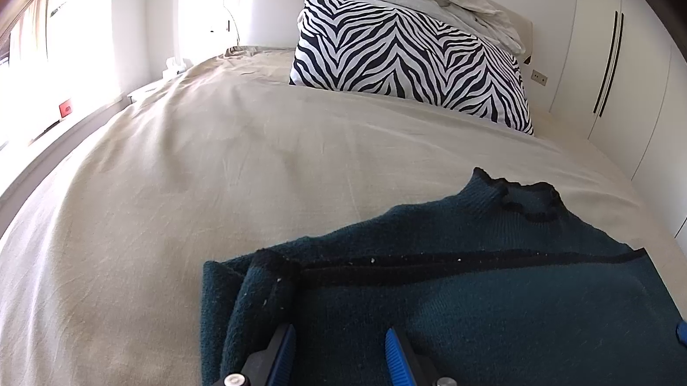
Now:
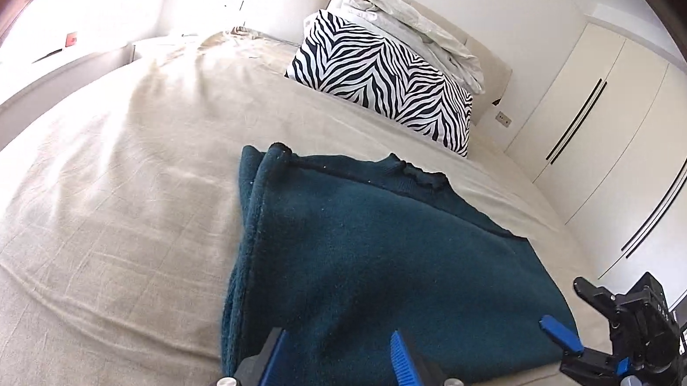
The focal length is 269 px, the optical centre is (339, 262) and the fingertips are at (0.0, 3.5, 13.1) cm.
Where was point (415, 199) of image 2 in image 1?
[537, 264]
